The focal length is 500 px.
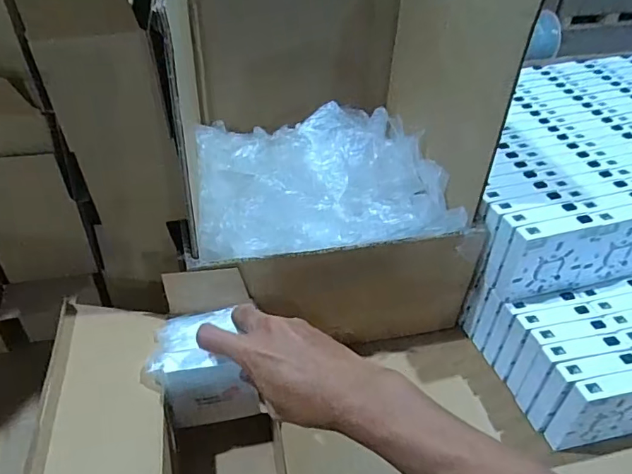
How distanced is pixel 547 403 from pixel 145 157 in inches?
17.67

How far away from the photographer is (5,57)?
0.378 m

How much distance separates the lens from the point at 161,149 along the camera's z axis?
446 millimetres

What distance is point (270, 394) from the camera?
0.361 metres

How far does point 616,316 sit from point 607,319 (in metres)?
0.012

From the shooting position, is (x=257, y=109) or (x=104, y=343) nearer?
(x=104, y=343)

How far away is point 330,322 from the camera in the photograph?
1.830 feet

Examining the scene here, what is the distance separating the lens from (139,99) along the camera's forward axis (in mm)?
419

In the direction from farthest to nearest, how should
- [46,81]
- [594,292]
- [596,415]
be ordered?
1. [594,292]
2. [596,415]
3. [46,81]

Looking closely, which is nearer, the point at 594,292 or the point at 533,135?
the point at 594,292

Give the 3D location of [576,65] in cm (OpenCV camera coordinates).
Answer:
(40.6, -26.7, 81.6)

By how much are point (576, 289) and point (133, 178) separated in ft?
1.547

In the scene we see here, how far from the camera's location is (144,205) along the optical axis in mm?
496

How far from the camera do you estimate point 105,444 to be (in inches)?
14.34

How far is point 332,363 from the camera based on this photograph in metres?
0.354

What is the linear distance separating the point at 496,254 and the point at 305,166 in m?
0.219

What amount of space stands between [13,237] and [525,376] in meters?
0.536

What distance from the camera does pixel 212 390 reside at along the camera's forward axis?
1.424ft

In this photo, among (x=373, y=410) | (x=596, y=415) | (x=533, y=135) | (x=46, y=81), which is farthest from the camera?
(x=533, y=135)

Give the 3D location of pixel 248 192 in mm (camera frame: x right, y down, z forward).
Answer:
(-66, -42, 484)

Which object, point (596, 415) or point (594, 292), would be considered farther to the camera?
point (594, 292)

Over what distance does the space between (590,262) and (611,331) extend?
2.91 inches

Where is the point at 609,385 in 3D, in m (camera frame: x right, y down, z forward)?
(0.261, 0.133, 0.453)
